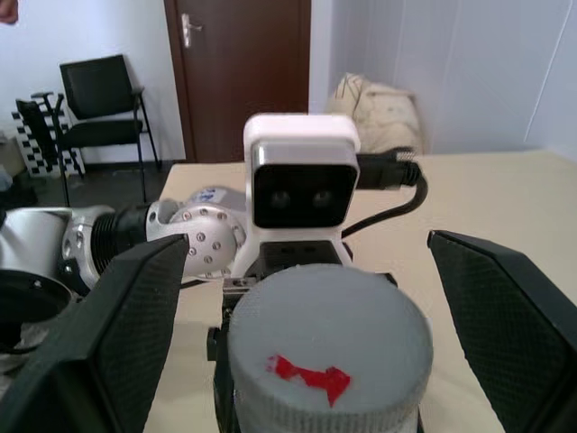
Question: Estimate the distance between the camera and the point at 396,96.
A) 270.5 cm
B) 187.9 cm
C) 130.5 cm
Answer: C

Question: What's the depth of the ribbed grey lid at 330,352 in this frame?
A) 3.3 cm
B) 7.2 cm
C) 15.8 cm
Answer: B

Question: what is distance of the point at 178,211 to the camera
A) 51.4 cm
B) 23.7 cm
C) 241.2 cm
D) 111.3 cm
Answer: B

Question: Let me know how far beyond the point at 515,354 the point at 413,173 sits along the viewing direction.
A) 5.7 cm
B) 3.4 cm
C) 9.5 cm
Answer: C

